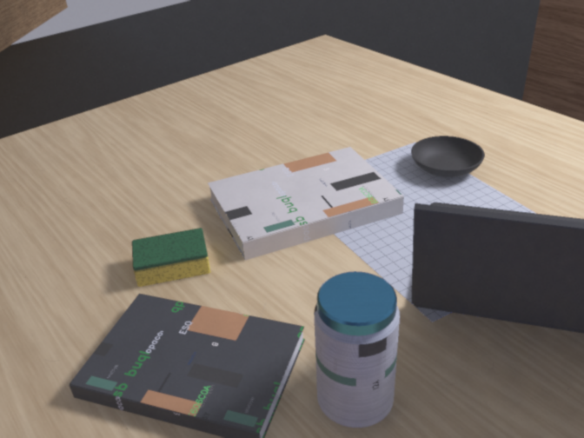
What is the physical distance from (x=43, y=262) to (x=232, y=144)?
38.4cm

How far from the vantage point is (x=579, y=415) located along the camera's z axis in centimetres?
56.7

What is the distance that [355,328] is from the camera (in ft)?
1.611

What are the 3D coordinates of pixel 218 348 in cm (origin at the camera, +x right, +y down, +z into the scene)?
(-7.7, 13.6, 63.1)

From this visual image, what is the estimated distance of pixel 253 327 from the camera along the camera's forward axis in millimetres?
655

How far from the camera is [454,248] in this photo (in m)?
0.572

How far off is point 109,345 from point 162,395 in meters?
0.097

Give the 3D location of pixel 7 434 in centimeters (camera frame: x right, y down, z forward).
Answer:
(-27.6, 20.8, 58.2)

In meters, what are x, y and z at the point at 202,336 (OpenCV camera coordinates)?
(-0.097, 0.127, 0.647)

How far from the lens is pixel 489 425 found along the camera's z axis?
1.848ft

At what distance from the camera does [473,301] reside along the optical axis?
652 mm

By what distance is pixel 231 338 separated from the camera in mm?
642

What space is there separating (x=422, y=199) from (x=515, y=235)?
13.76 inches

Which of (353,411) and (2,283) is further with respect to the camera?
(2,283)

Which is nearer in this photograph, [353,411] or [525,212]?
[353,411]

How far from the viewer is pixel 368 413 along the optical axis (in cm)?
55.1

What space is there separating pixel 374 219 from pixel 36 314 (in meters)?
0.451

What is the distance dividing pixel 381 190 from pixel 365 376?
37.6 centimetres

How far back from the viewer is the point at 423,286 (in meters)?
0.650

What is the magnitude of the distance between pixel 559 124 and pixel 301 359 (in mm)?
684
